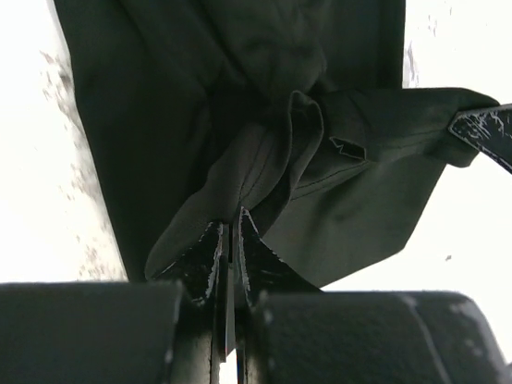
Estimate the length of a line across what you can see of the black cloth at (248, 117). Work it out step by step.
Physical size ~ 21.7 cm
Opposite edges: (81, 117), (451, 117)
Apparent size = 451 - 81 = 370 px
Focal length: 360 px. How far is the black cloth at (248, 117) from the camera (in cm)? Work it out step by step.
Depth = focal length * physical size / apparent size = 360 * 21.7 / 370 = 21.1 cm
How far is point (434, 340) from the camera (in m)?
0.030
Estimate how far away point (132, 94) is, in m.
0.204
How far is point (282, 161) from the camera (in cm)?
17.7
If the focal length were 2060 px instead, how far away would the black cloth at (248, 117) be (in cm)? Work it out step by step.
Depth = focal length * physical size / apparent size = 2060 * 21.7 / 370 = 120.8 cm
